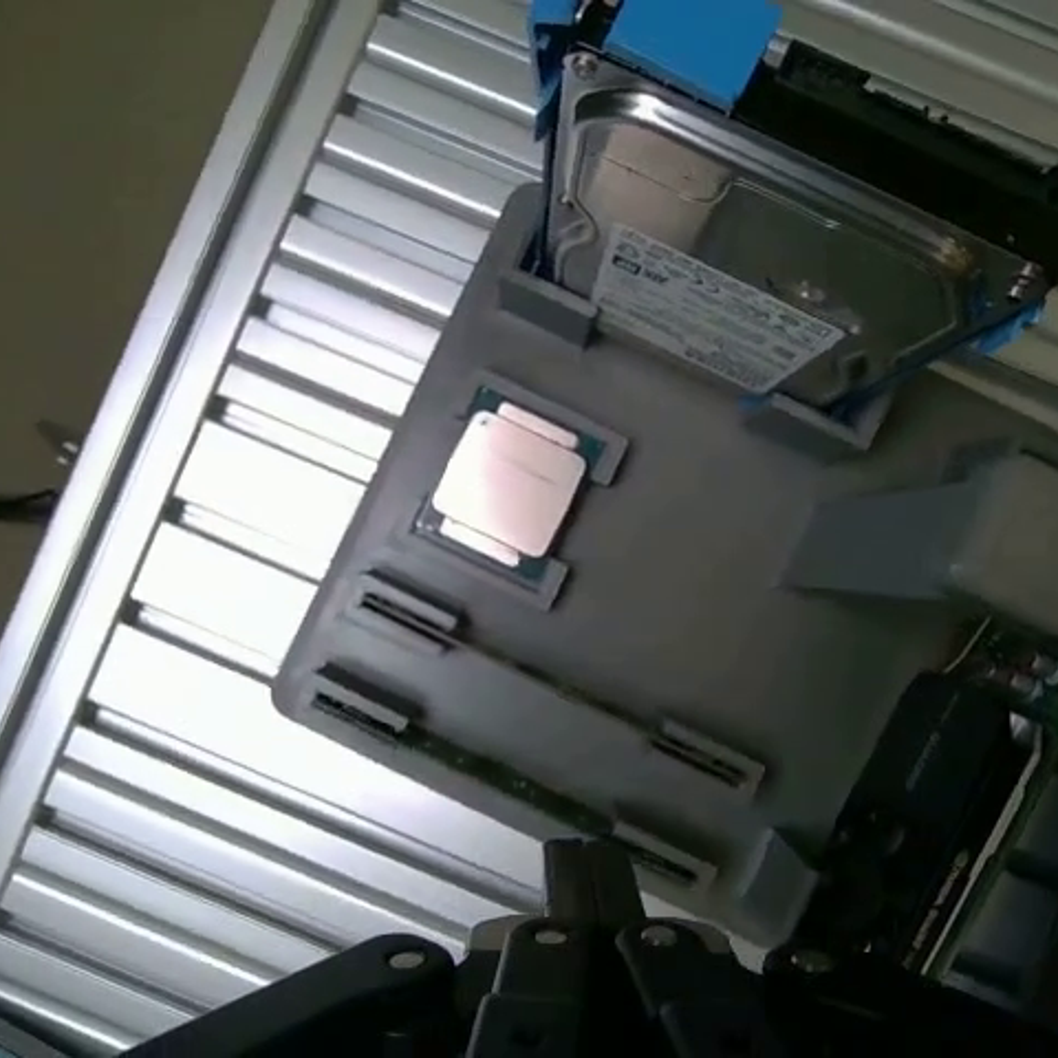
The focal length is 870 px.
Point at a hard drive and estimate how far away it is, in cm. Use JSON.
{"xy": [805, 243], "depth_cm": 17.5}
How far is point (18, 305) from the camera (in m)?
1.23
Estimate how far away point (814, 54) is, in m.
0.15
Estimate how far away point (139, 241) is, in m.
1.22
